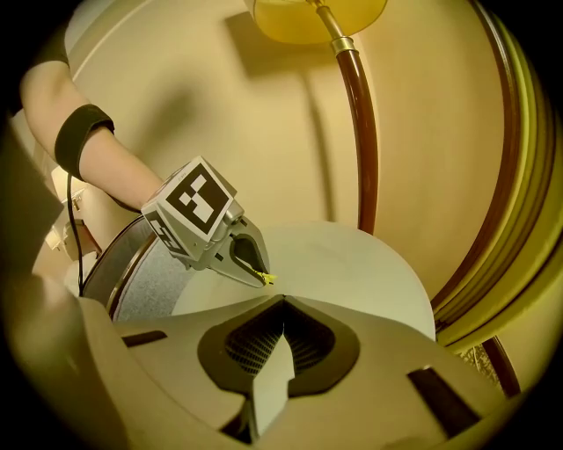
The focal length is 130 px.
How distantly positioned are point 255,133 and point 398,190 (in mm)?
735

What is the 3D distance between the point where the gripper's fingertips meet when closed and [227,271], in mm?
92

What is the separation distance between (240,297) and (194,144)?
0.642 meters

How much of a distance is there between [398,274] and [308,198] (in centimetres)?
54.9

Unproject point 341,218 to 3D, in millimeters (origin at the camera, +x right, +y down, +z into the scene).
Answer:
(354, -56, 760)

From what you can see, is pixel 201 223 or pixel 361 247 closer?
pixel 201 223

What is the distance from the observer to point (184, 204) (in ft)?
0.316

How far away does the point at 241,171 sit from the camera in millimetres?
569

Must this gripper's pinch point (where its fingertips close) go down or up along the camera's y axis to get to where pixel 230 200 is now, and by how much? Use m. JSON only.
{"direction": "up", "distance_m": 0.083}

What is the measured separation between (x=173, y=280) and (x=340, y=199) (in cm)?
82.0

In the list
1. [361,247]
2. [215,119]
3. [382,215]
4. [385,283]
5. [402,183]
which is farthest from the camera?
[382,215]

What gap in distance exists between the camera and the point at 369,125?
26.4 centimetres

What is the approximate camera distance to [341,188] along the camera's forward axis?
26.04 inches

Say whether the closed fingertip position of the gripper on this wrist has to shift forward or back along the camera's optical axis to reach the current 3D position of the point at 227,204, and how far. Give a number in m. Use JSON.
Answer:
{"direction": "forward", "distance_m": 0.030}

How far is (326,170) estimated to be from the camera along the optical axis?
0.607m

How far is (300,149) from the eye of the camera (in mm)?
546

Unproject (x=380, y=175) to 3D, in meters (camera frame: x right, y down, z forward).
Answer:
(0.560, -0.301, 0.633)

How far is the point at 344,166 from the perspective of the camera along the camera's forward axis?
1.973 feet

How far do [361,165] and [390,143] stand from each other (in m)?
0.392

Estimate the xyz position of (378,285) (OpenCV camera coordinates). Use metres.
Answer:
(0.164, 0.099, 0.188)

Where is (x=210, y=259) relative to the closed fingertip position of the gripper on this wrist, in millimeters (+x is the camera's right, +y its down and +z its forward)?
(-79, -15, 38)

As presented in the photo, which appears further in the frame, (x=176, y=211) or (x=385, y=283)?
(x=385, y=283)

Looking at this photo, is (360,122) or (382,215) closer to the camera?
(360,122)

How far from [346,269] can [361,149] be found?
0.330 m

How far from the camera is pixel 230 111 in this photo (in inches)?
16.72

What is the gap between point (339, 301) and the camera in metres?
0.187

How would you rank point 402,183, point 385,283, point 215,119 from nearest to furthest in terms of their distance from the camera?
point 385,283 < point 215,119 < point 402,183
